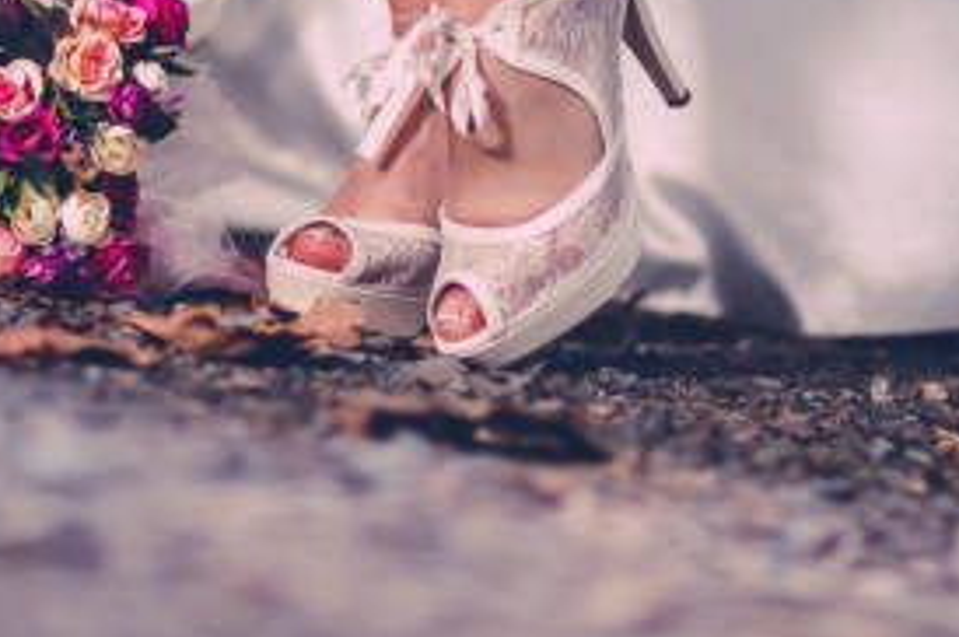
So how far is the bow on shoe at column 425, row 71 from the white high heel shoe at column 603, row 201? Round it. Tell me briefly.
Just about 9 centimetres.
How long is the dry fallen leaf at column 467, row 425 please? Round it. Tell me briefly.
About 9 centimetres, I think.
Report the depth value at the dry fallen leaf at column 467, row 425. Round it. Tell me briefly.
65 centimetres, roughly.
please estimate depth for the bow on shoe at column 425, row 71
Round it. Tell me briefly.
Maybe 83 centimetres.
